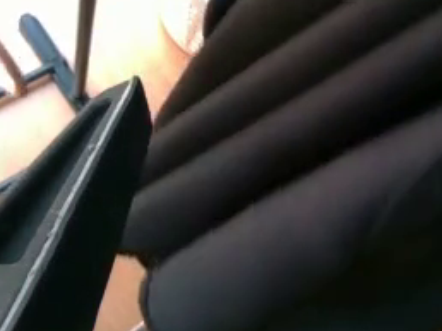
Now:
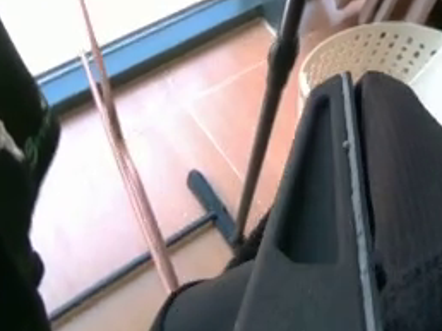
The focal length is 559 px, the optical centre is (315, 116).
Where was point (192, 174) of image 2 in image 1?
[25, 18]
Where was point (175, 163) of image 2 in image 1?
[5, 4]
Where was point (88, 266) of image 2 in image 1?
out of view
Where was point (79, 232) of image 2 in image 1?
out of view
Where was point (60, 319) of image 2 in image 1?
out of view
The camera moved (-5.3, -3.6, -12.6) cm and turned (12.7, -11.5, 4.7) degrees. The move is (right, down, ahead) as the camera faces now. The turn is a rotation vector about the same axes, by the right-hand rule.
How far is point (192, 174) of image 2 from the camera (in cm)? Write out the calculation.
In image 1: (25, 18)
Lens distortion: small
Without the rotation = (25, 18) rotated by (-12.7, 11.5, -4.7) degrees = (156, 163)
Parallax in x = 156 - 192 = -36 px
Pixels from centre = 156 - 315 = -159 px
Depth = (focal length * move right - pixels from centre * move ahead) / parallax = (559 * (-5.3) - (-159) * (-12.6)) / (-36) = (-2962.7 - 2003.4) / (-36) = -4966.1 / (-36) = 137.9 cm
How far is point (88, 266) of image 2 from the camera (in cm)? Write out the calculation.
In image 1: out of view, so can't triangulate
Estimated depth ≈ 124.8 cm
